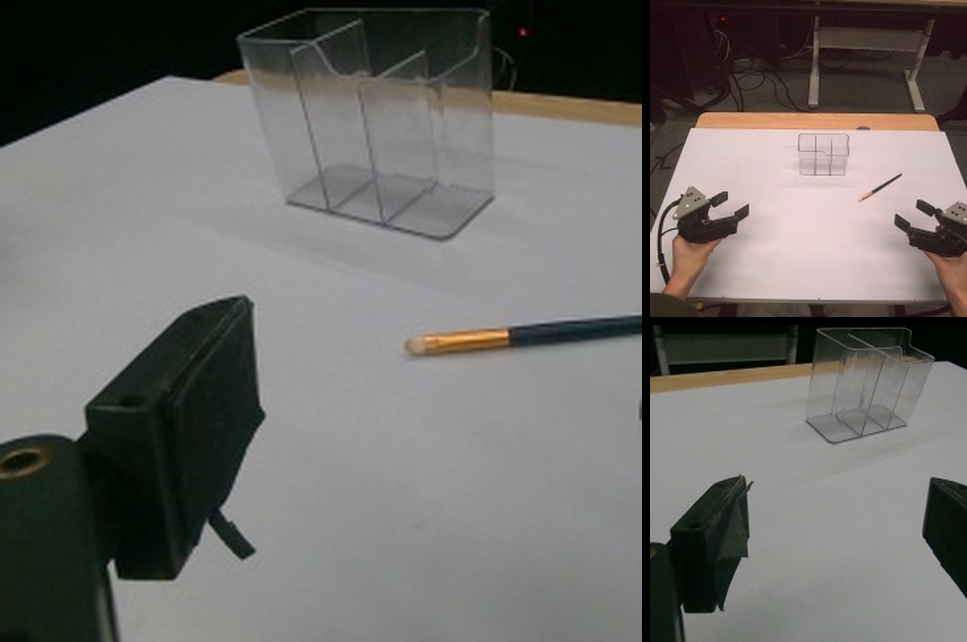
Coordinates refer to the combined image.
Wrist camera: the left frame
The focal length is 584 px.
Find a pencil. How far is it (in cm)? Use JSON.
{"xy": [589, 330], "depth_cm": 24.1}
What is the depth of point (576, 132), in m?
0.403
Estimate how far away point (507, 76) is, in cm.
191.5
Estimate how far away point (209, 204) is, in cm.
39.4
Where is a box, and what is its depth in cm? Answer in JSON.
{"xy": [381, 119], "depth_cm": 28.6}
